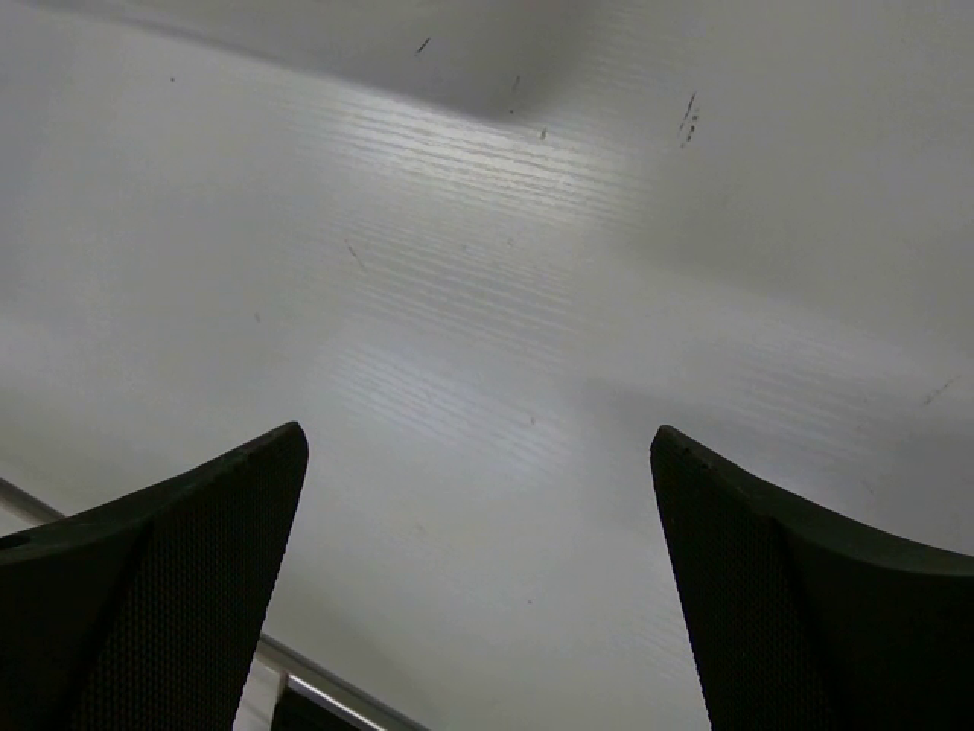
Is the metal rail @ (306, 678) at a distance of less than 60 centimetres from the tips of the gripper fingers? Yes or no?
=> yes
